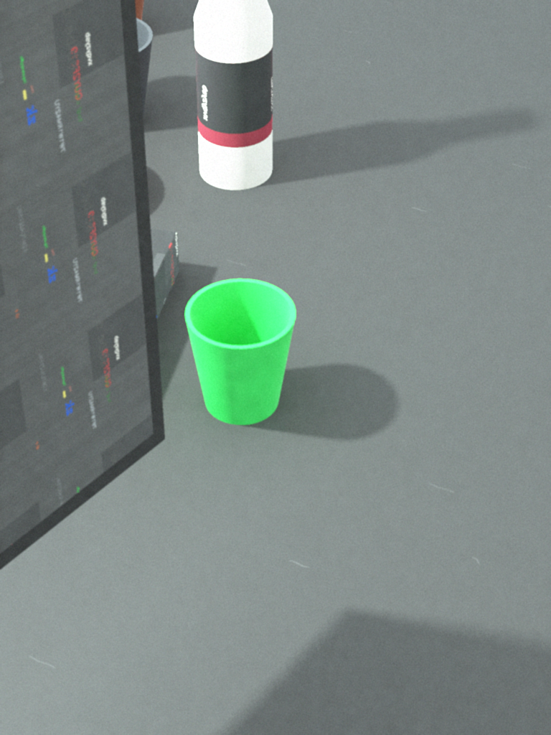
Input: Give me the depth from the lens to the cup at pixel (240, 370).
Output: 866 mm
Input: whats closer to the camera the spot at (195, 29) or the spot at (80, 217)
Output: the spot at (80, 217)
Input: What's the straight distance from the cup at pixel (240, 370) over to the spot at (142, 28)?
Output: 426 mm
